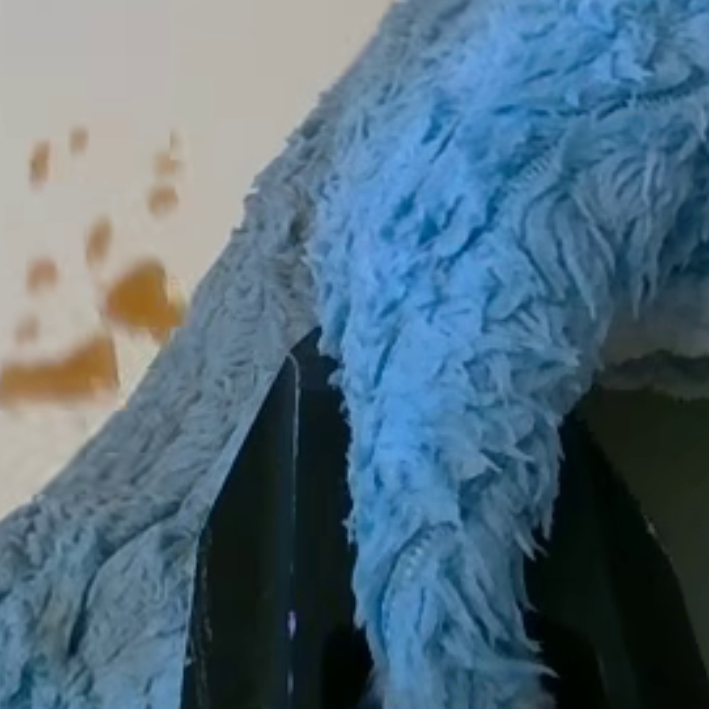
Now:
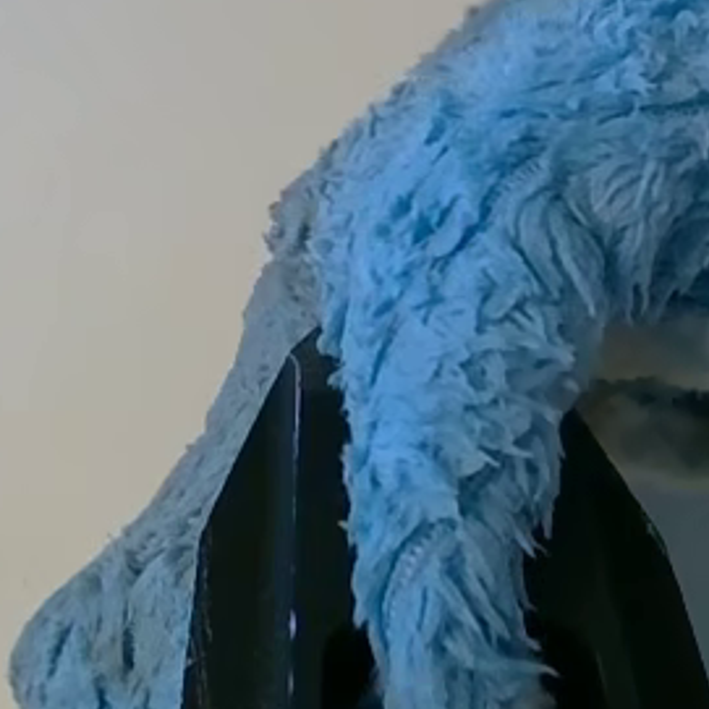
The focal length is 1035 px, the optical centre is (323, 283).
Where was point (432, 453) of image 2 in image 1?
moved
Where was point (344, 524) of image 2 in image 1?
on the gripper
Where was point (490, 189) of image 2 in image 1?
moved
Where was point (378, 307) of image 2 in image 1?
moved
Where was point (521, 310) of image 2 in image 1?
moved
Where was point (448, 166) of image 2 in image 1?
moved
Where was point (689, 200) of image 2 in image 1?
on the gripper
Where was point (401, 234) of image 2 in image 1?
moved
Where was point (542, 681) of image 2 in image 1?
on the gripper
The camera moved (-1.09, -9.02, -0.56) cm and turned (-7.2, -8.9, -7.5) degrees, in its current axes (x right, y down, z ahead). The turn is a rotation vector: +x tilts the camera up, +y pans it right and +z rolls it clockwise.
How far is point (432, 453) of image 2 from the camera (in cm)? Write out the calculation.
Match in image 1: it moved, so can't triangulate
Estimated depth ≈ 8.2 cm
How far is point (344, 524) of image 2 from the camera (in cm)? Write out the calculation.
Match in image 1: it moves with the camera, so can't triangulate
Estimated depth ≈ 8.4 cm
